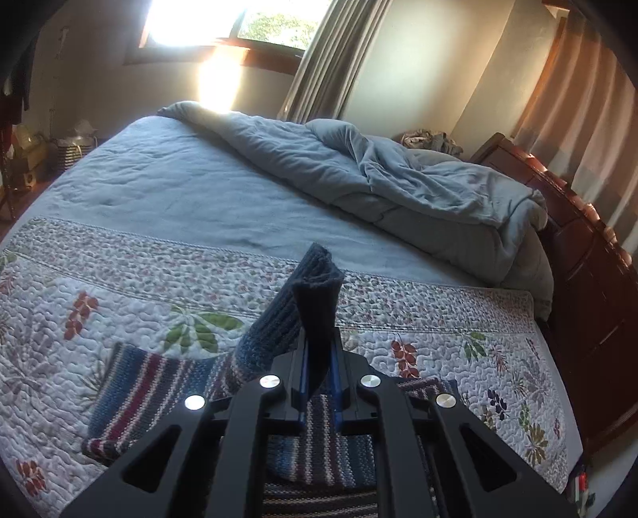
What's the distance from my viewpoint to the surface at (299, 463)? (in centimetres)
approximately 24.5 cm
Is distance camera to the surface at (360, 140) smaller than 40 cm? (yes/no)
no
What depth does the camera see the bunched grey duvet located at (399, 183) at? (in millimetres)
approximately 714 mm
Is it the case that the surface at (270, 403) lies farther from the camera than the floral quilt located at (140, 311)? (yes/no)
no
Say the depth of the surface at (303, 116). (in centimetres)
approximately 135.2 cm
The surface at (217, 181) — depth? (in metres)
approximately 0.677 m
